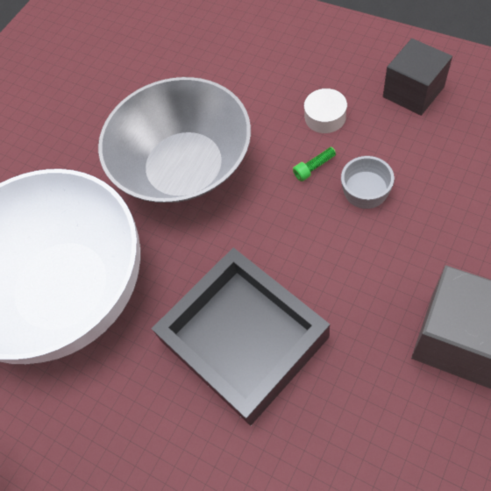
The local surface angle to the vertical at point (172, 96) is 33 deg.
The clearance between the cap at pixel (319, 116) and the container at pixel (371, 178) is 4.0cm.
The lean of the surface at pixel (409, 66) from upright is 90 deg.
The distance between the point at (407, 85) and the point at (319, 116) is 6.8cm.
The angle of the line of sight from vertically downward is 28 deg.
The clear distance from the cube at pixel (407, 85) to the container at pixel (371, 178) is 6.2cm.
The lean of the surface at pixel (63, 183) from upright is 11 deg.
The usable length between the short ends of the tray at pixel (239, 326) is 6.7cm.
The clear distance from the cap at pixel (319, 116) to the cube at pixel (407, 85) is 3.2cm.
